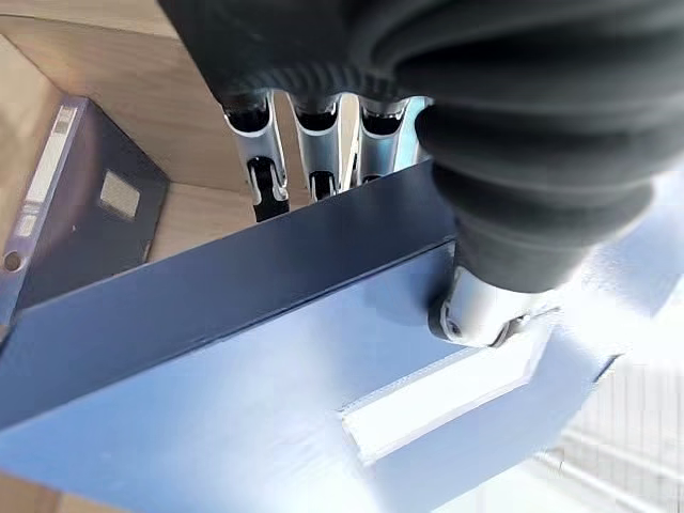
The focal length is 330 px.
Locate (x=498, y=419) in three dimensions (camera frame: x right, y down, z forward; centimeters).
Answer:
(8.3, 8.1, 18.7)

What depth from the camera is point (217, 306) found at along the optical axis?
3.57 inches

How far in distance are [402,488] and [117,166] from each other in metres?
0.56

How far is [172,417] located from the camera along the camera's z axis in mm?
97

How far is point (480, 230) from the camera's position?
6.4 centimetres

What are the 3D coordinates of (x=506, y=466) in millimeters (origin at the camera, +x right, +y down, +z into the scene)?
(116, 143, 249)

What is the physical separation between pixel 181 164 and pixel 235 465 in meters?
0.57

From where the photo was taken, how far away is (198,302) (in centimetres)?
9.2

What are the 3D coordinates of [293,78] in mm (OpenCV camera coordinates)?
(-12, -43, 73)

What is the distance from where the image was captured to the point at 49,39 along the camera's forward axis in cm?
34.5

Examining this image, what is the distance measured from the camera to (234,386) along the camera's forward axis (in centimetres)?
9.7

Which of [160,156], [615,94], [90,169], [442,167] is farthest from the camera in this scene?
[160,156]

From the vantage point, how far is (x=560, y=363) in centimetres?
17.2

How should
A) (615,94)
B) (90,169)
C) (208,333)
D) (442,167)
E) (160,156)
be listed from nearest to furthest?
(615,94), (442,167), (208,333), (90,169), (160,156)

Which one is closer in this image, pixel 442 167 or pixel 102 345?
pixel 442 167

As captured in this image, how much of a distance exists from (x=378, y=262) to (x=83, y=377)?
0.268ft

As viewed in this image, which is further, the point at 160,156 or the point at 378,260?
the point at 160,156

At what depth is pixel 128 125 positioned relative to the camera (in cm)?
47.9

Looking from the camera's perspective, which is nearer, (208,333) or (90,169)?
(208,333)

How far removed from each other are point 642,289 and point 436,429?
115 mm

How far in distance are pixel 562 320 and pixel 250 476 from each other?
0.15 meters

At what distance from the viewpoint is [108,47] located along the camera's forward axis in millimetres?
346

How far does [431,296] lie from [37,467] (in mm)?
123
